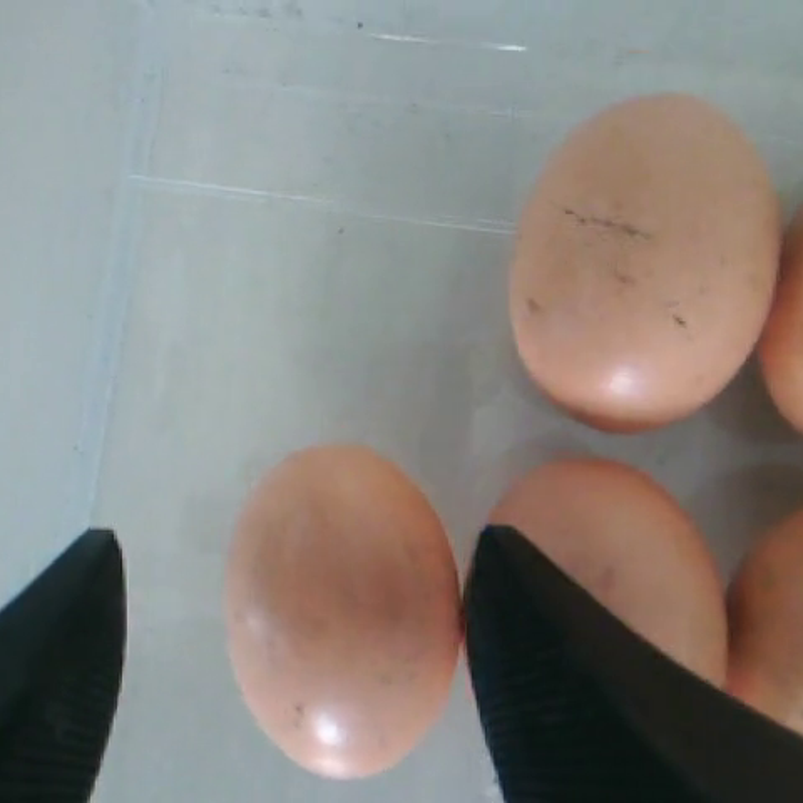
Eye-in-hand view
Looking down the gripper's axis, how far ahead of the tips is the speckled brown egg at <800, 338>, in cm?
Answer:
2.9 centimeters.
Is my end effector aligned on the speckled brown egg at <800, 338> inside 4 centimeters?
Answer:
Nope.
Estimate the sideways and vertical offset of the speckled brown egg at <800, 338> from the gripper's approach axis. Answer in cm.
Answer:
8.3 centimeters to the right; 2.8 centimeters up.
